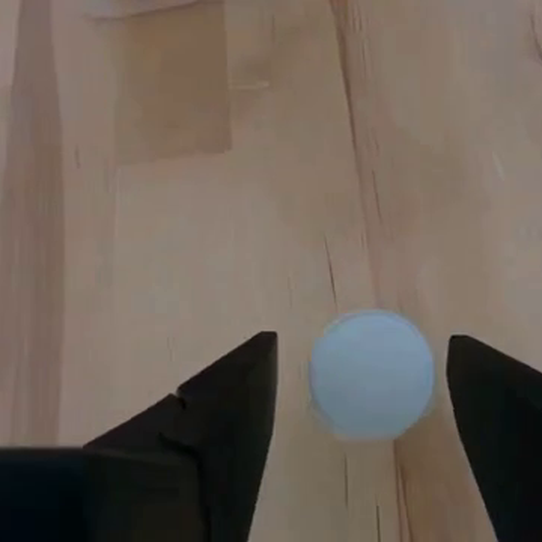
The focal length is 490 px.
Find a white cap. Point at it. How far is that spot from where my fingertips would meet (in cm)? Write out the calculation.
Where the fingertips would meet: at (372, 361), depth ≈ 11.0 cm
White cap: at (372, 360), depth ≈ 9.6 cm
Forward = object depth − fingertip depth = 9.6 − 11.0 = -1.4 cm
Right of the fingertips ≈ -0.1 cm
Down from the fingertips ≈ -0.2 cm
Straight-line distance = √(forward² + right² + down²) = √((-1.4)² + (-0.1)² + (-0.2)²) = 1.4 cm
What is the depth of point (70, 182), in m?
0.186
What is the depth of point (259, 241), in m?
0.174
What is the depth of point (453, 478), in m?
0.148
